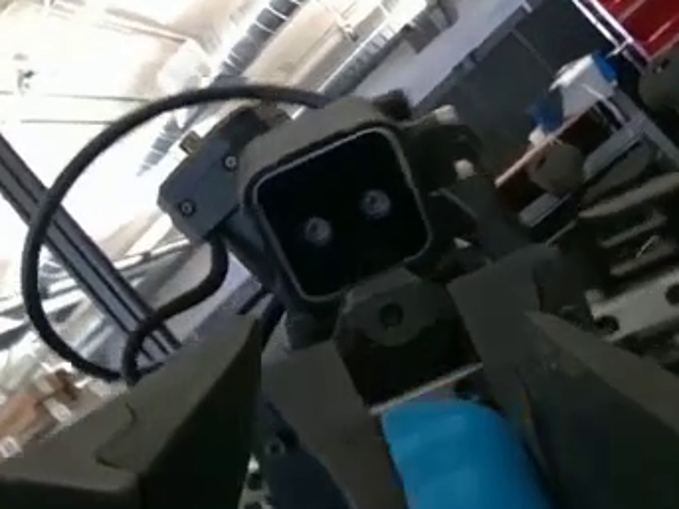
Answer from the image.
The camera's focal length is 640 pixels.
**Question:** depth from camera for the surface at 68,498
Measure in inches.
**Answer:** 1.8 inches

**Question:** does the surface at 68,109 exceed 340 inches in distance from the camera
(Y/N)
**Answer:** N

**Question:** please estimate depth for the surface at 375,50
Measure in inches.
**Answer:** 171.9 inches

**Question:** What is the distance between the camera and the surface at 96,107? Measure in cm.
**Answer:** 384.8 centimeters

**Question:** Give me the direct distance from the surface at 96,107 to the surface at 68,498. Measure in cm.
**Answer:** 418.0 centimeters

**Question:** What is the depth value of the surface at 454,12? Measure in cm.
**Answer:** 418.5 centimeters

